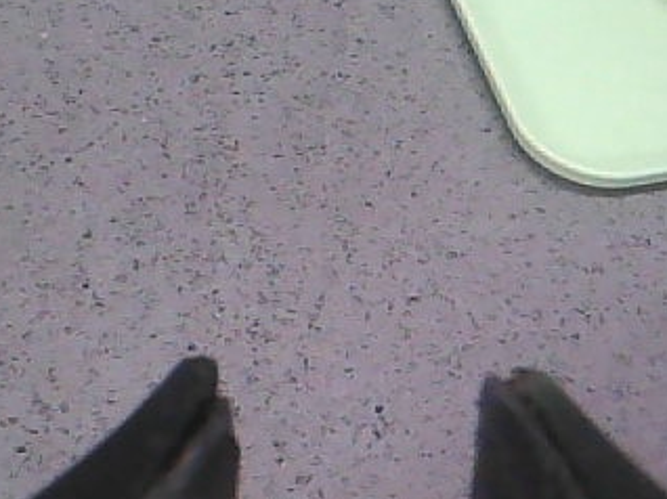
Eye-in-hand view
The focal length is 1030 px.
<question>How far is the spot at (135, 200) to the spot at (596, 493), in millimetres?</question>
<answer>278</answer>
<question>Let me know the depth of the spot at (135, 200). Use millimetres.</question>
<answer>350</answer>
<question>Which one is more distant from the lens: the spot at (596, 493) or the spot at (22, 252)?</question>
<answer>spot at (22, 252)</answer>
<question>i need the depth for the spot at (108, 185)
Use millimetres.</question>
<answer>352</answer>
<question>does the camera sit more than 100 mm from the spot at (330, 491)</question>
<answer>yes</answer>
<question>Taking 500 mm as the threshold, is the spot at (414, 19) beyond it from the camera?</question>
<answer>no</answer>
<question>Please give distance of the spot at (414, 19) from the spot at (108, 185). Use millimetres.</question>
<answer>143</answer>
